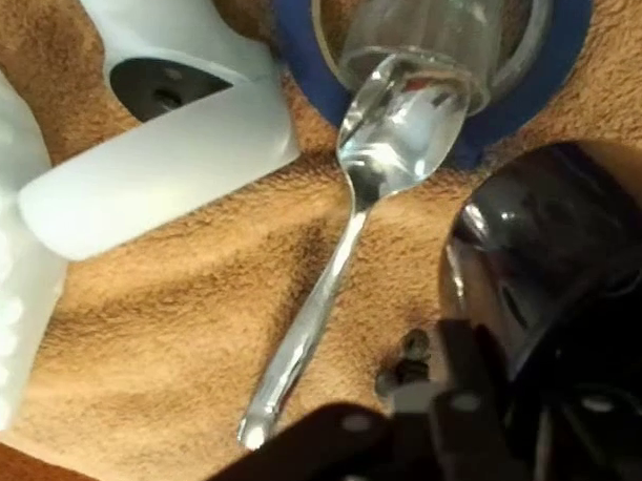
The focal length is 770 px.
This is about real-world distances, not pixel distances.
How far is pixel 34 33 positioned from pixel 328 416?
0.228 m

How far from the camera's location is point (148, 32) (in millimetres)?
247

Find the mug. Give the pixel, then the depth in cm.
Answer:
(558,213), 17.0 cm

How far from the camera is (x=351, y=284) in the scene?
325mm

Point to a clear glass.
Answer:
(436, 7)

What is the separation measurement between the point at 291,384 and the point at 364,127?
133 millimetres

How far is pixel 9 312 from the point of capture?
0.827 ft

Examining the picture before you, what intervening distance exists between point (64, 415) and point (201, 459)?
6.7 centimetres

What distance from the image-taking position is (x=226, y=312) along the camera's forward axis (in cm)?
32.7

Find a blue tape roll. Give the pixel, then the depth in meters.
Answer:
[298, 7], 0.266 meters

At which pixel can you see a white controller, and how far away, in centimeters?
(152, 176), 22.3 centimeters

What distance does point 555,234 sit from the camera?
16.2 centimetres

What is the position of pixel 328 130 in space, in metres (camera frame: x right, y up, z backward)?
(0.003, 0.042, -0.303)

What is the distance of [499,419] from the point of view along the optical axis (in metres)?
0.128

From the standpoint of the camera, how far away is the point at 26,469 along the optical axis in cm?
37.7

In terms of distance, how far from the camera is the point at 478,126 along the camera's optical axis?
11.10 inches

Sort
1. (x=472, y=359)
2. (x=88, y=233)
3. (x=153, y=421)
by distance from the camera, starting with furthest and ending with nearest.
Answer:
(x=153, y=421) > (x=88, y=233) > (x=472, y=359)

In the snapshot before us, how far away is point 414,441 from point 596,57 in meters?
0.216

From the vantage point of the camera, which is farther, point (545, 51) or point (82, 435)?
point (82, 435)

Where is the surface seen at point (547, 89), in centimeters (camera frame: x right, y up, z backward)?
(8.0, 5.3, -27.3)

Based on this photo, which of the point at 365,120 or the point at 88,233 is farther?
the point at 365,120
